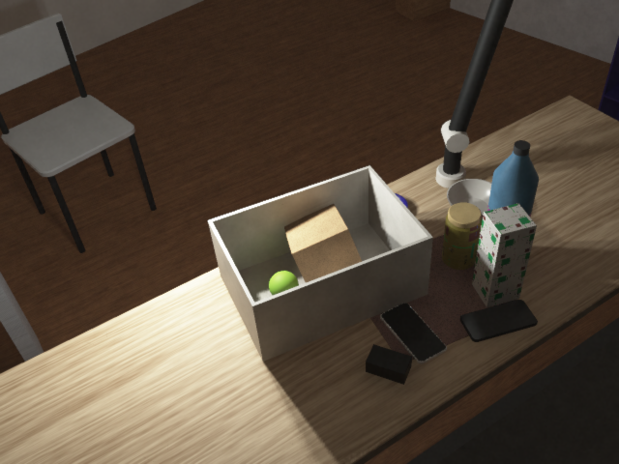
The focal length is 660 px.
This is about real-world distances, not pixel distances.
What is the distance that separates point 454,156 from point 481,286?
1.228 feet

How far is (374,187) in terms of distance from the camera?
4.814 ft

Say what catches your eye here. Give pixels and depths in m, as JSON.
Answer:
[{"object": "phone", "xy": [498, 320], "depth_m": 1.339}, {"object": "block", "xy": [388, 363], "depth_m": 1.251}, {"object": "jar", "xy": [461, 236], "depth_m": 1.380}, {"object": "box", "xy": [321, 244], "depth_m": 1.313}]

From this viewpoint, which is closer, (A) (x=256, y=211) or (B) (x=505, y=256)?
(B) (x=505, y=256)

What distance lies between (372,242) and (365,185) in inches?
5.39

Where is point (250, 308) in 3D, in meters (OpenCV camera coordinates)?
(-0.108, 0.142, 1.222)

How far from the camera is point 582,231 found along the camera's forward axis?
152.1 cm

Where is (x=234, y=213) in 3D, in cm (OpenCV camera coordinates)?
(-15.7, -3.9, 138.3)

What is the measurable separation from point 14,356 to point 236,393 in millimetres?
1622

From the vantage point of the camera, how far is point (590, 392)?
96.5 centimetres

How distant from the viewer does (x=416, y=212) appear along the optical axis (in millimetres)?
1604

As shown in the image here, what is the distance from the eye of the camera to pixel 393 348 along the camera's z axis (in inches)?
51.79

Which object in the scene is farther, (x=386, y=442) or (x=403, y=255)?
(x=403, y=255)

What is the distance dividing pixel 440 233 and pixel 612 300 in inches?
53.31

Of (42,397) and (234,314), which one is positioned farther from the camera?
(234,314)

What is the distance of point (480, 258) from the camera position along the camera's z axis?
134.8 centimetres

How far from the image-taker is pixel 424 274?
135.9 cm

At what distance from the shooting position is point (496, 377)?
2.337 m
